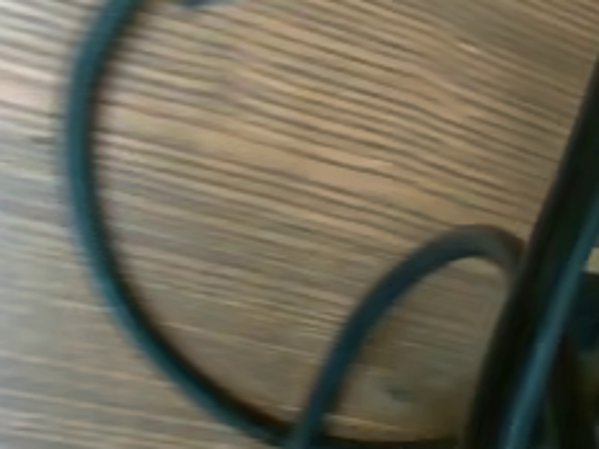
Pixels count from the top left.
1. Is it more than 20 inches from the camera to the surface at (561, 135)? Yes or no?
No.
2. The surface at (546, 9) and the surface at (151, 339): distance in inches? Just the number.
4.7
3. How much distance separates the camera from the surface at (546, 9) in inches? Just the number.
7.3
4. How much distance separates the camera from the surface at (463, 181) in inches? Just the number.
7.7
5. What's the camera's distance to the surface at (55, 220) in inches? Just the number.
7.7
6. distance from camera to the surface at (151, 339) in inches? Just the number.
8.0
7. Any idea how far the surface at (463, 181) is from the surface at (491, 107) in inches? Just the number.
0.7
